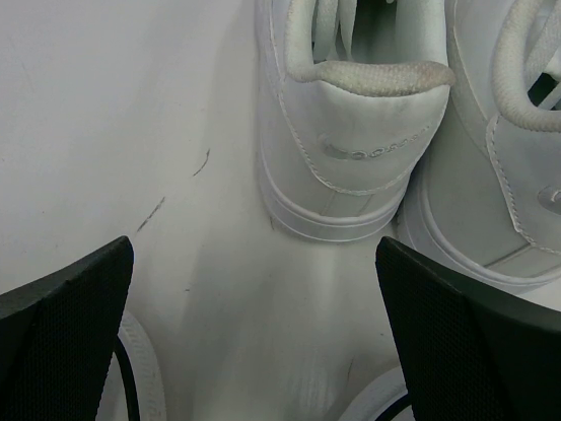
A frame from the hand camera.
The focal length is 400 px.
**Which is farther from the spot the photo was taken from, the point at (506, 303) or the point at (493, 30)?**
point at (493, 30)

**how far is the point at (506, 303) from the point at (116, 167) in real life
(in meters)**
0.202

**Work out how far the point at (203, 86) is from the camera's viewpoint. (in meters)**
0.250

